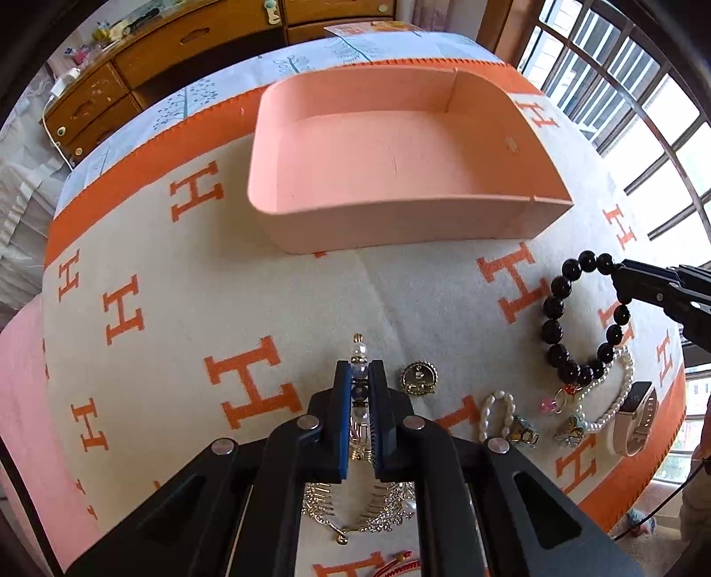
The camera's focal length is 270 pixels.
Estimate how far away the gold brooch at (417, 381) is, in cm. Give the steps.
True span ~ 1.9 cm
Opposite edges: (414, 396), (423, 361)
Apparent span = sqrt((423 - 414)**2 + (396 - 361)**2) = 36 px
Distance = focal length * true span / apparent span = 270 * 1.9 / 36 = 14.2 cm
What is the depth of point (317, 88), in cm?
15.5
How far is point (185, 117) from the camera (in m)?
0.197
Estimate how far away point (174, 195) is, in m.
0.170
